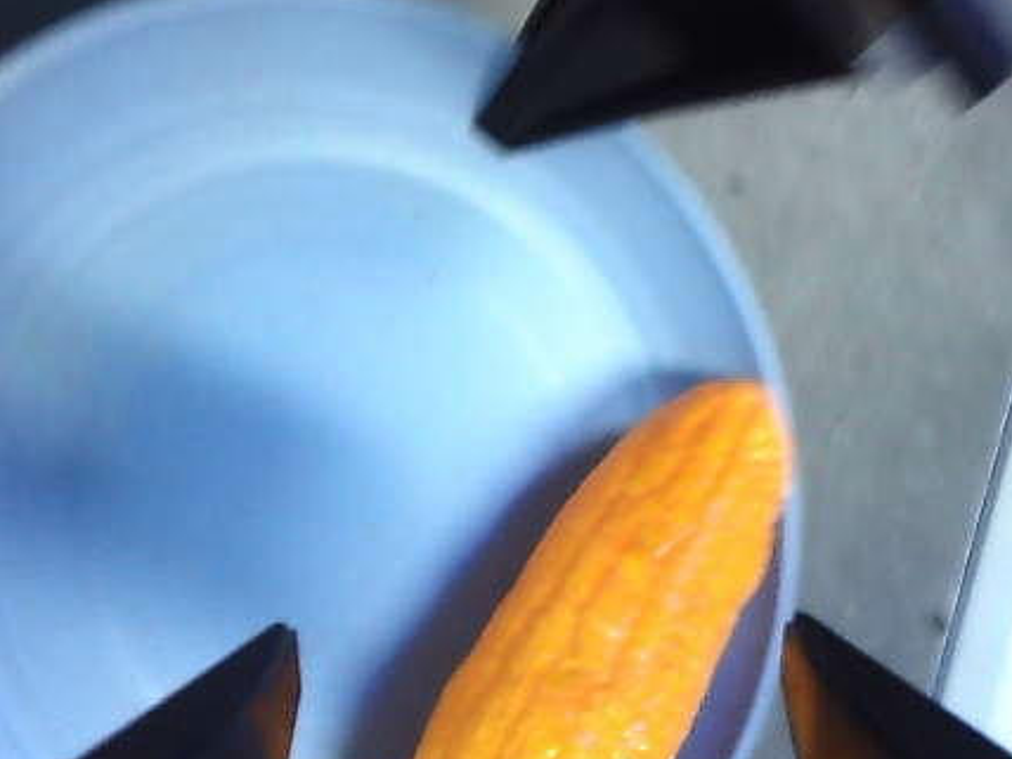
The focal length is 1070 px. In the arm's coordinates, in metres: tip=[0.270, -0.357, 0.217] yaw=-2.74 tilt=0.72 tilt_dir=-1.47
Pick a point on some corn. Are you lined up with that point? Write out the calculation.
Corn: pixel (587, 677)
Going straight down, the gripper lands at: (379, 711)
Error right in the picture ≈ 0.032 m
Error up in the picture ≈ 0.003 m
Picture right, in the arm's axes = (cos(yaw), sin(yaw)) = (cos(-2.74), sin(-2.74)) = (-0.920, -0.391)
Picture up, in the arm's axes = (-sin(yaw), cos(yaw)) = (0.391, -0.920)
Move = error right × picture right + error up × picture up = 0.032 × (-0.920, -0.391) + 0.003 × (0.391, -0.920) = (-0.028, -0.015) m
Goal = tip + move = (0.270, -0.357) + (-0.028, -0.015) = (0.242, -0.372) m
Length of the move = √((-0.028)² + (-0.015)²) = 0.032 m
Lined up (within 0.02 m)? 0.032 ≥ 0.02, so no
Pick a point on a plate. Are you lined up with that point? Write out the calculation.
Plate: pixel (197, 414)
Going straight down, the gripper lands at: (379, 711)
Error right in the picture ≈ -0.051 m
Error up in the picture ≈ 0.062 m
Picture right, in the arm's axes = (cos(yaw), sin(yaw)) = (cos(-2.74), sin(-2.74)) = (-0.920, -0.391)
Picture up, in the arm's axes = (-sin(yaw), cos(yaw)) = (0.391, -0.920)
Move = error right × picture right + error up × picture up = -0.051 × (-0.920, -0.391) + 0.062 × (0.391, -0.920) = (0.071, -0.037) m
Goal = tip + move = (0.270, -0.357) + (0.071, -0.037) = (0.341, -0.394) m
Length of the move = √(0.071² + (-0.037)²) = 0.080 m
Lined up (within 0.02 m)? 0.080 ≥ 0.02, so no
